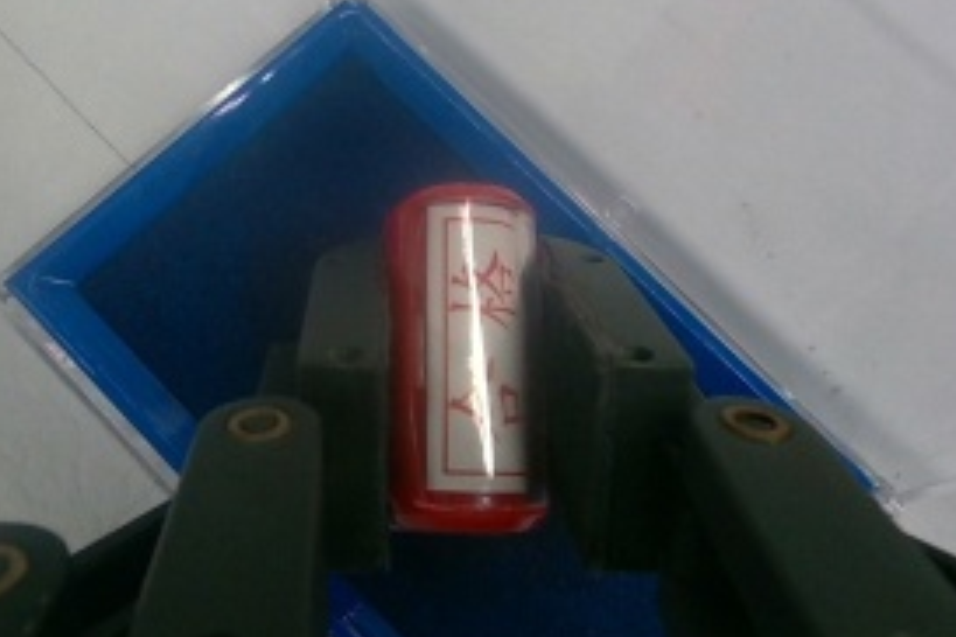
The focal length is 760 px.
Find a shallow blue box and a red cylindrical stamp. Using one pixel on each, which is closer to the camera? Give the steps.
Shallow blue box: at (159, 292), depth: about 13.1 cm
Red cylindrical stamp: at (460, 229), depth: about 9.3 cm
Compare the depths: 9.3 < 13.1
Closer to the camera: red cylindrical stamp
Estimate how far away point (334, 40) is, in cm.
14.4
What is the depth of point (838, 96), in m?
0.17
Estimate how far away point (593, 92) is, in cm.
16.4
